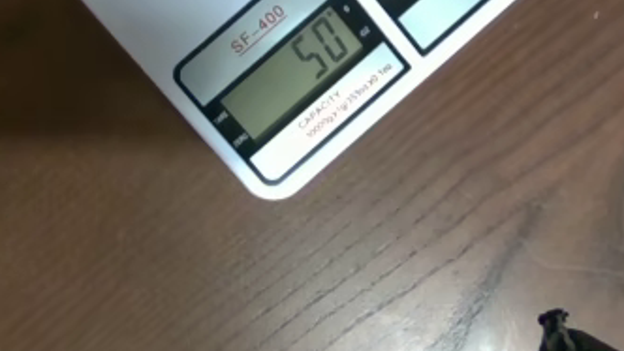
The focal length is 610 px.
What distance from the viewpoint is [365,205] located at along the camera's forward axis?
0.241 m

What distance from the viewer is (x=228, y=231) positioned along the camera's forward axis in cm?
23.4

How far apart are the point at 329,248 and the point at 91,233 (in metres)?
0.092

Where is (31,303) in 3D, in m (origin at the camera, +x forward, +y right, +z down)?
(0.226, -0.108, 0.049)

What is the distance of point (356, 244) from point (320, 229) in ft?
0.049

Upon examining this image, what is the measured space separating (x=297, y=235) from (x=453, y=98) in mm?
81

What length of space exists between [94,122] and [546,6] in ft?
0.595

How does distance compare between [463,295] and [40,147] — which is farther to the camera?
[463,295]

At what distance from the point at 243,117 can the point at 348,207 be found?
0.056m

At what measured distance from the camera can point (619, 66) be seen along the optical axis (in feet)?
0.824

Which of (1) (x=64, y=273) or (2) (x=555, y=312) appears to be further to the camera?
(2) (x=555, y=312)

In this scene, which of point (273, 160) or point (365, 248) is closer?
point (273, 160)

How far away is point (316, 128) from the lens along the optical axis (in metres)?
0.220

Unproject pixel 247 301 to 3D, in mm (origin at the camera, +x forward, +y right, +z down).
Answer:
(236, -26, 48)

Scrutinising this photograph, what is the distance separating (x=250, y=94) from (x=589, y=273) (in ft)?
0.497

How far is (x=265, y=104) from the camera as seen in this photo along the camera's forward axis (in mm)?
215

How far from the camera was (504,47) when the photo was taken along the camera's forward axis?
24.5cm

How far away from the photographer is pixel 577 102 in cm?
25.0

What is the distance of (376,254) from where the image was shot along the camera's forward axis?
242 mm

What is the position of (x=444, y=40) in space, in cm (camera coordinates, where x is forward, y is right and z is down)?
(22.6, 4.8, -4.9)

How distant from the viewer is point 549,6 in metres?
0.246
